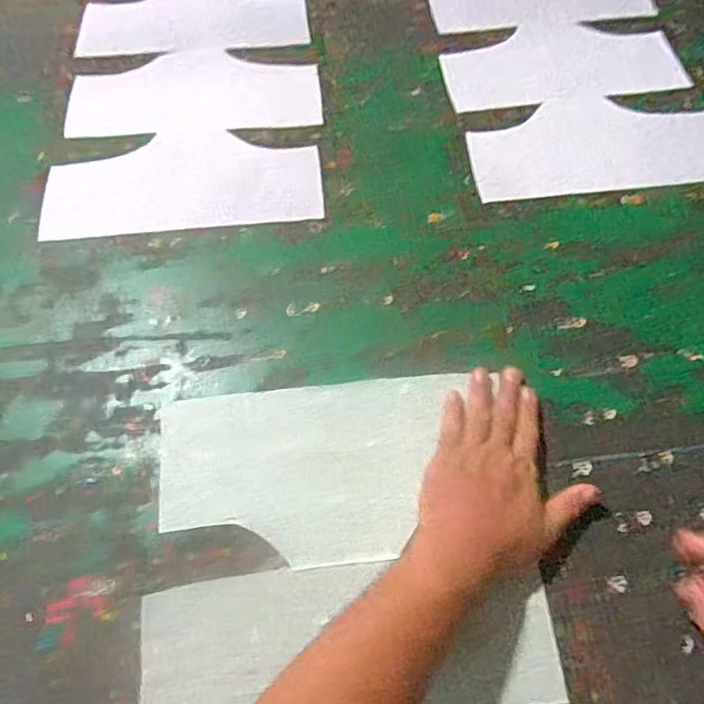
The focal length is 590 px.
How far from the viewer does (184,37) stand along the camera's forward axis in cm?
84.9

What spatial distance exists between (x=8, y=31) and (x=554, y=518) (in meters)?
0.940

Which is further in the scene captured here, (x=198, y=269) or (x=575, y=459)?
(x=198, y=269)

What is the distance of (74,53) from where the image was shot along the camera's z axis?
836 mm

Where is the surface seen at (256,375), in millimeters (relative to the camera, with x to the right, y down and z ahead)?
(-93, 24, 578)

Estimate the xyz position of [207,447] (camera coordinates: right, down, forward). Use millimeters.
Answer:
(-131, 87, 539)

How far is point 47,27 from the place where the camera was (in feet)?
2.822

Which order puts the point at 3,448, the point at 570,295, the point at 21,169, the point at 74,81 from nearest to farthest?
the point at 3,448, the point at 570,295, the point at 21,169, the point at 74,81

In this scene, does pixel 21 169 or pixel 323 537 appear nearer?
pixel 323 537

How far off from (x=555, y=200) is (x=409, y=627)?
512 mm

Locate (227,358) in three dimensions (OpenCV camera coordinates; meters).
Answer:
(-0.123, 0.007, 0.590)

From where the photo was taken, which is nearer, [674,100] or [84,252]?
[84,252]

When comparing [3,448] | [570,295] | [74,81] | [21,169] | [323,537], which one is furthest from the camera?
[74,81]

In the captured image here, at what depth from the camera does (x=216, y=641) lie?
459 mm

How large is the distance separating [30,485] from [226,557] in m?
0.192

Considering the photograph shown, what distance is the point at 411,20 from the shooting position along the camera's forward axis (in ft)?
2.786

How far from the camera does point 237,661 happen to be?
45.1cm

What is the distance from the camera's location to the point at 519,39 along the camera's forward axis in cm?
84.7

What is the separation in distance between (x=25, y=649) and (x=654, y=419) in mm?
578

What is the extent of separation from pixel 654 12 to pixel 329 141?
0.524 meters

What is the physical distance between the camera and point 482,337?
23.21 inches

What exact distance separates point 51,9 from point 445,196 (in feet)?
2.110

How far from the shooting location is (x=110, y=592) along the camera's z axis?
19.08 inches
